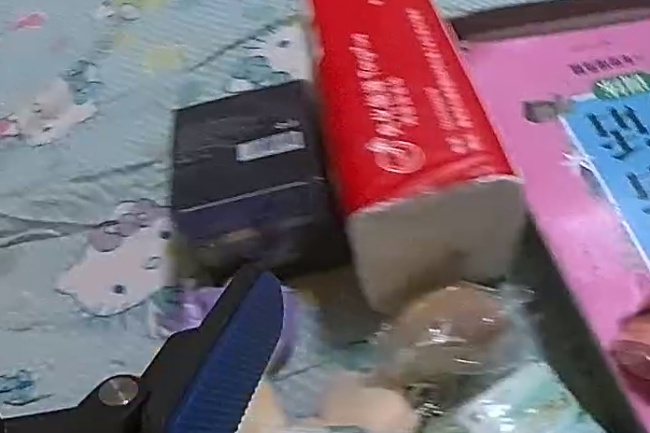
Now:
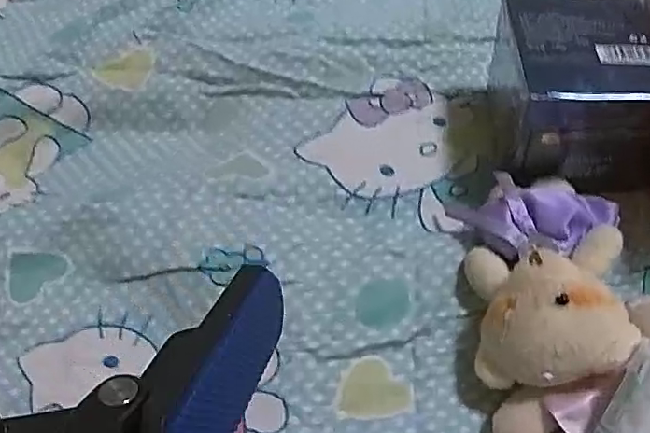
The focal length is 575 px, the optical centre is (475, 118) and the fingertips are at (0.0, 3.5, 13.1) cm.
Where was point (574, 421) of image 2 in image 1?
out of view
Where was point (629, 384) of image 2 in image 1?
out of view
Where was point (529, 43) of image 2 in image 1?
[180, 157]
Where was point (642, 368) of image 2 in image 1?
out of view
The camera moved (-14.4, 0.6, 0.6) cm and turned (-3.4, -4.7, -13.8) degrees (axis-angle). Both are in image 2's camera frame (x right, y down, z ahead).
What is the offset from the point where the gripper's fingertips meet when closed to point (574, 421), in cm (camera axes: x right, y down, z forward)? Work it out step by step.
Match in image 1: out of view, so can't triangulate
Depth ≈ 19.0 cm
Right of the camera ≈ 3.7 cm
Down from the camera ≈ 11.2 cm
From the fingertips = (right, down, depth) − fingertips = (3.7, 11.2, 19.0) − (0.0, 3.5, 13.1) = (3.7, 7.7, 5.9) cm
Between the fingers? no
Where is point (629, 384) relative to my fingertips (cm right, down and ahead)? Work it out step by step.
Match in image 1: out of view, so can't triangulate
Depth ≈ 17.4 cm
Right of the camera ≈ 5.2 cm
Down from the camera ≈ 9.0 cm
From the fingertips = (right, down, depth) − fingertips = (5.2, 9.0, 17.4) − (0.0, 3.5, 13.1) = (5.2, 5.5, 4.3) cm
Between the fingers? no
